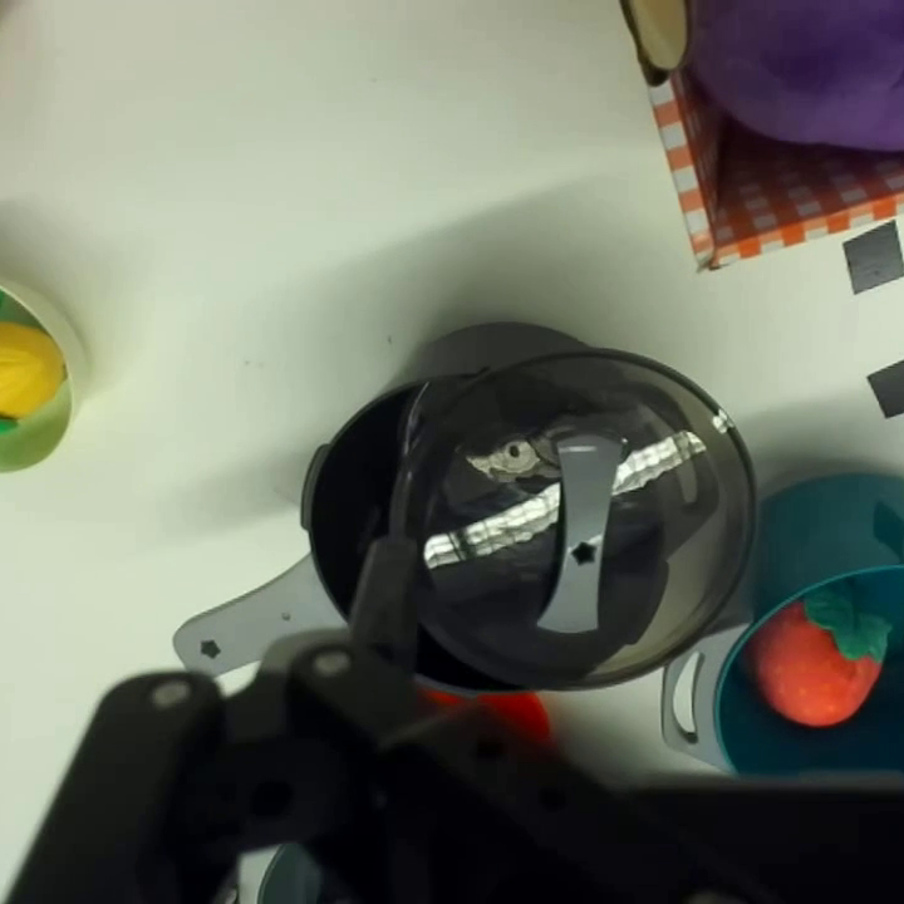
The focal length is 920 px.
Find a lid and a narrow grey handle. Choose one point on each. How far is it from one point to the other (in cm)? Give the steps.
Lid: pixel (647, 541), depth ~ 27.8 cm
Narrow grey handle: pixel (584, 541), depth ~ 26.7 cm
Gap in the image plane ~ 2.0 cm
Depth gap = 27.8 - 26.7 = 1.1 cm
Straight-line distance = sqrt(gap in the image plane**2 + depth gap**2) = sqrt(2.0**2 + 1.1**2) = 2.3 cm
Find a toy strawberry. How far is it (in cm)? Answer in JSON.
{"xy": [810, 672], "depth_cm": 33.3}
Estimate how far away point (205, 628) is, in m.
0.335
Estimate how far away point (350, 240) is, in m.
0.343
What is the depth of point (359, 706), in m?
0.107
